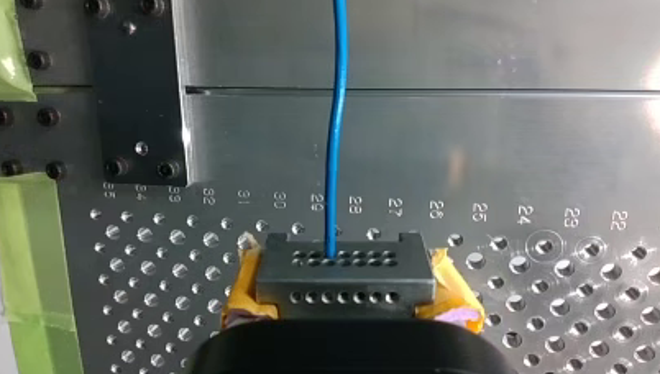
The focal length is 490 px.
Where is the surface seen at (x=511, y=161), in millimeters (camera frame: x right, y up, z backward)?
(83, 12, -225)

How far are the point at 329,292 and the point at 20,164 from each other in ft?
0.822

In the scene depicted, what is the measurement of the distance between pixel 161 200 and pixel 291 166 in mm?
78

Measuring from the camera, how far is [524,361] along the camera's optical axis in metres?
0.247

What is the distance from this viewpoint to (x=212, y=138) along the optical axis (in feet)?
0.842

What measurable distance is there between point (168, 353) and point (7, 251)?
0.118 meters

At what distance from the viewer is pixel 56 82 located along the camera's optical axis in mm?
270

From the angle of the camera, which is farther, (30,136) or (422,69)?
(30,136)

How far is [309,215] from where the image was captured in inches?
10.01

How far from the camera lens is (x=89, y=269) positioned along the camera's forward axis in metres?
0.294

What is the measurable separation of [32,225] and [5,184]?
28 mm

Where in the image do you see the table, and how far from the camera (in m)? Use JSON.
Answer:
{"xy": [496, 151], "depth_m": 0.226}

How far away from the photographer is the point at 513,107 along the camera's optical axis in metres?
0.220

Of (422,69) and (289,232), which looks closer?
(422,69)

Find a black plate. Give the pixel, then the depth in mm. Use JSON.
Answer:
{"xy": [138, 86], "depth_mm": 255}

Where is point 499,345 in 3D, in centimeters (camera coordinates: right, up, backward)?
(8.5, -8.0, -24.7)

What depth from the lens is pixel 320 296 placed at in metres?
0.115

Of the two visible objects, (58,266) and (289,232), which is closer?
(289,232)

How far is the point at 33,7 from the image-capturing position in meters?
0.261
